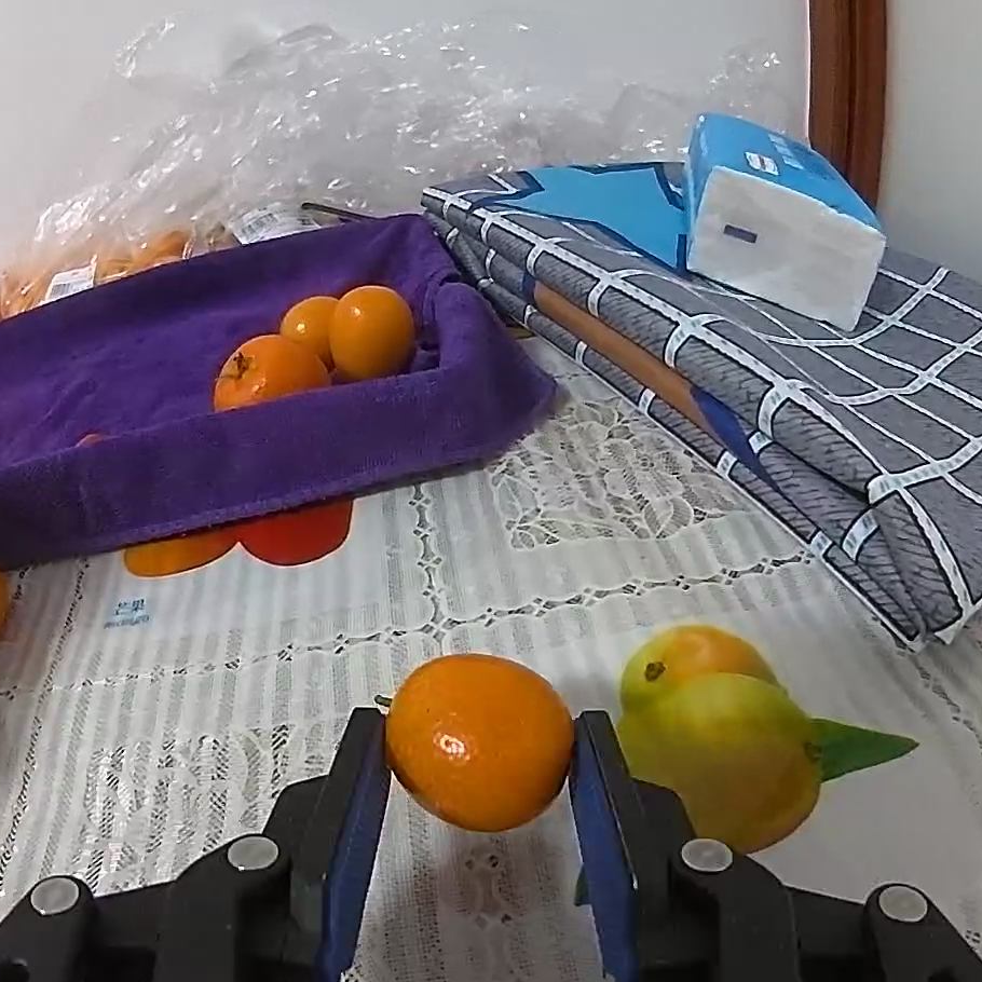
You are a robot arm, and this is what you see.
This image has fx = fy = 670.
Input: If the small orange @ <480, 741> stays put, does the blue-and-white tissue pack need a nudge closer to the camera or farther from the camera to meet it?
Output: closer
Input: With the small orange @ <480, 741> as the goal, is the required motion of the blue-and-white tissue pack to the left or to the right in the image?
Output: left
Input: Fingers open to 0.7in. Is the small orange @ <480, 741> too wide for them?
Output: yes
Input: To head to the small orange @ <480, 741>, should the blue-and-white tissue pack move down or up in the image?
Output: down
